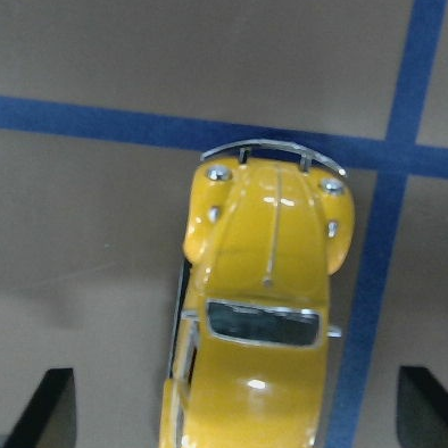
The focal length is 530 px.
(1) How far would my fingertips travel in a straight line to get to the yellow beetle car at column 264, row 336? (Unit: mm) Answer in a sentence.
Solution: The distance separating the yellow beetle car at column 264, row 336 from the fingertips is 28 millimeters.
